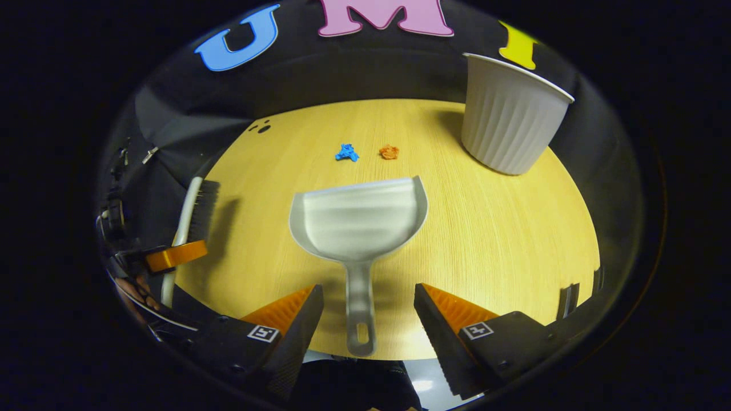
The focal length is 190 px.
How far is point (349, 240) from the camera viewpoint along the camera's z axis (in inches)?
10.36

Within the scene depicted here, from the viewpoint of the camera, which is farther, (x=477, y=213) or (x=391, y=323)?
(x=477, y=213)

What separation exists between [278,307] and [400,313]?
0.528ft

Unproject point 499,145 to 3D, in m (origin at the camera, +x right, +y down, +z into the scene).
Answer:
(0.246, -0.135, 0.250)

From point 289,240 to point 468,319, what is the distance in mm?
273

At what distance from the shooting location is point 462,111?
0.474 m

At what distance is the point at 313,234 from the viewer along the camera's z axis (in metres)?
0.276

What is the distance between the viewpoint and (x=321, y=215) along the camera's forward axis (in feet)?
0.953

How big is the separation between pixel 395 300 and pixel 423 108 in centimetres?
59.7

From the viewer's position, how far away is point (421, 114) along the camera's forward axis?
1.513 feet

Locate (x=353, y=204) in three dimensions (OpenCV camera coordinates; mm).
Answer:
(-22, -10, 293)

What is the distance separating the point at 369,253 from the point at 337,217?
0.273 ft

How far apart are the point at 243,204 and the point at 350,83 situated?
1.834ft

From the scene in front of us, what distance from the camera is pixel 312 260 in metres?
0.251

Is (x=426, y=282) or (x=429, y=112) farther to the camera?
(x=429, y=112)

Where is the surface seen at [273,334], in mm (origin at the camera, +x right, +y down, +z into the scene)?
(-46, 70, 61)

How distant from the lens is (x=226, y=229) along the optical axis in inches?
11.87

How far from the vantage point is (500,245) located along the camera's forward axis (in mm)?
225

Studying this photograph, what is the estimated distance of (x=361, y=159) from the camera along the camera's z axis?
0.362 meters

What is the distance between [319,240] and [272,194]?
16.5cm

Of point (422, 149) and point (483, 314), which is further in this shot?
point (422, 149)

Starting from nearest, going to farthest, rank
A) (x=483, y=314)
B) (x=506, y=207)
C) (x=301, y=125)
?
(x=483, y=314) < (x=506, y=207) < (x=301, y=125)

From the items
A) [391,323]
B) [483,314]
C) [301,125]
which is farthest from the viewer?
[301,125]
